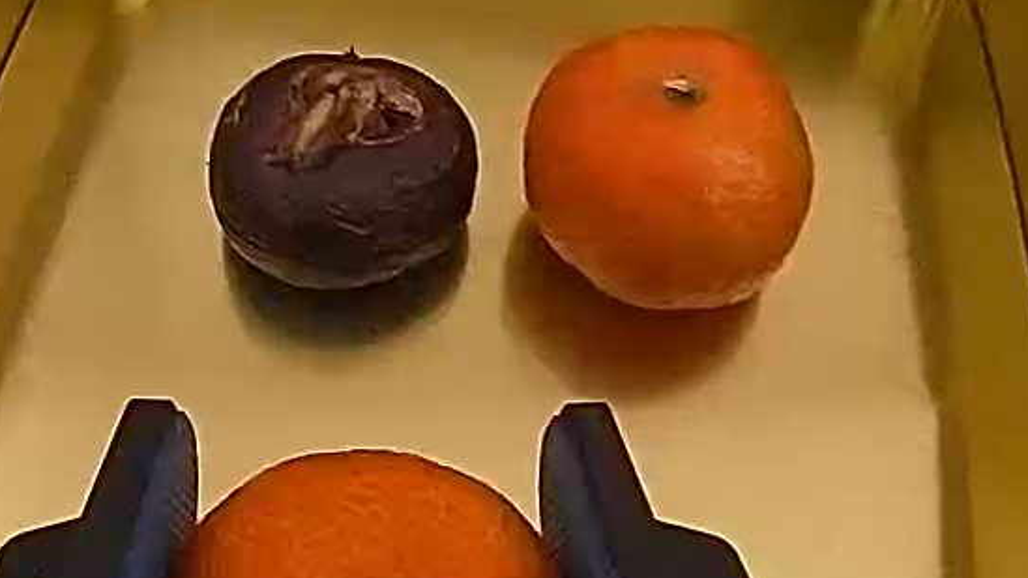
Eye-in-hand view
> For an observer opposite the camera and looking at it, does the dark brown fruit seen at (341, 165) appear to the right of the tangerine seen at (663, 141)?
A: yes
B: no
A
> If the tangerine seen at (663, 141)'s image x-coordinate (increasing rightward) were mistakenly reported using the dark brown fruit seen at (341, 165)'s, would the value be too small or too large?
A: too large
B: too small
B
